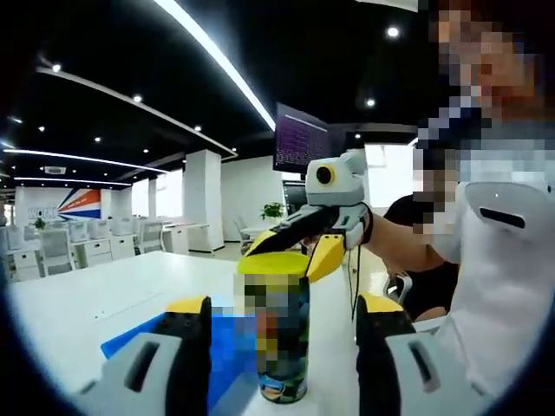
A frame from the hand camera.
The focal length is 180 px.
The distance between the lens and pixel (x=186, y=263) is 81.7 cm.
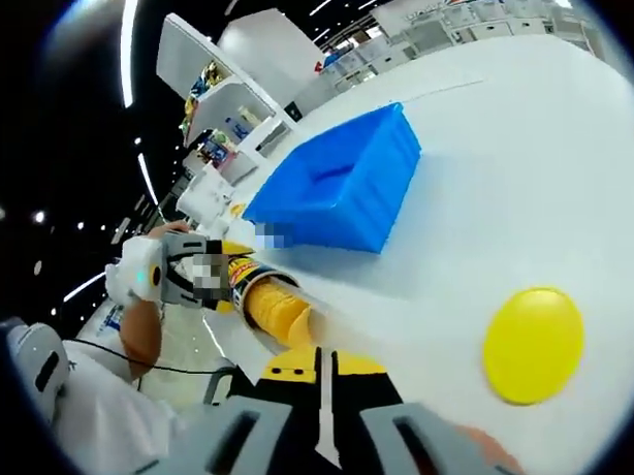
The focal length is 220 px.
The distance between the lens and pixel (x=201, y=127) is 125.8 cm.
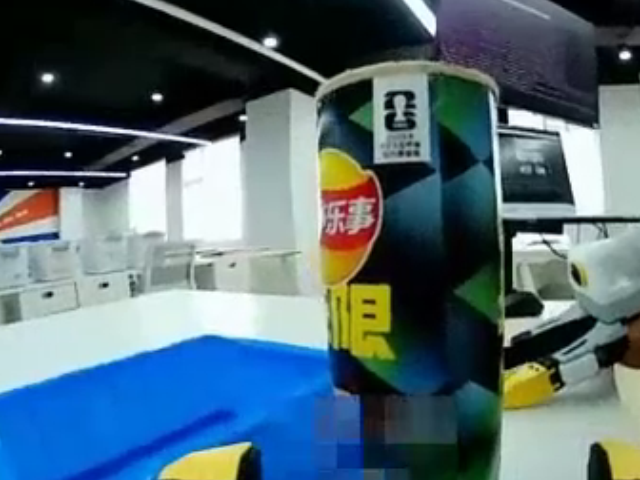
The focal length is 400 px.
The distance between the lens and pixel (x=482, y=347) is 11.4 cm.
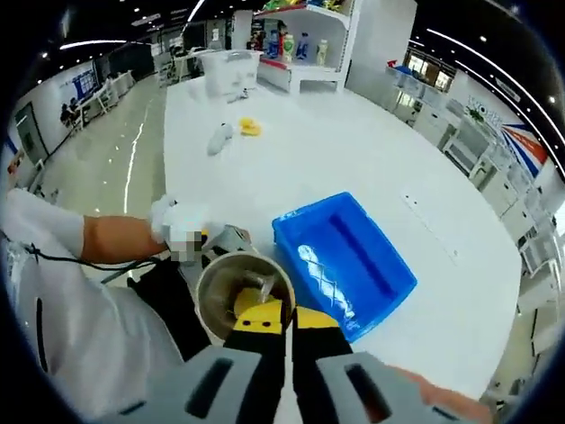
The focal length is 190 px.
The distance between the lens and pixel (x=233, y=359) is 5.0 cm.
